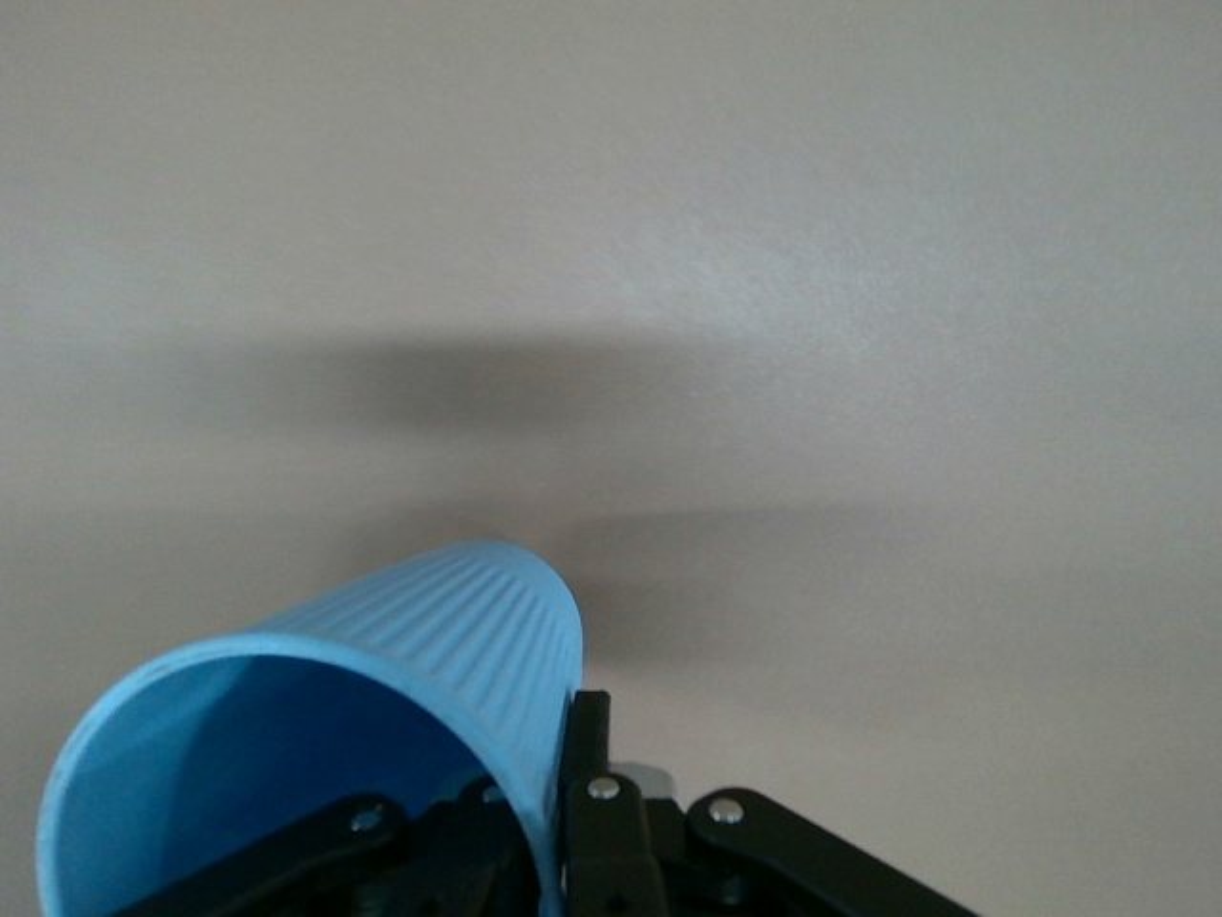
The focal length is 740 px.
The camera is 0.242 m above the work surface.
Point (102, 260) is 0.000 m above the work surface.
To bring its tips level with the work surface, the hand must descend 0.091 m.
